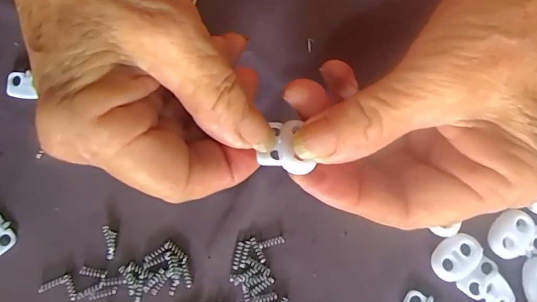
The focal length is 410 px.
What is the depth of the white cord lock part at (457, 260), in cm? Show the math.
Endpoints: (436, 275), (475, 239)
Actual size ≈ 2.3 cm
Size in the image = √((475 - 436)² + (275 - 239)²) = 53 px
Depth = focal length · actual size / size in the image = 410 · 2.3 / 53 = 17.8 cm
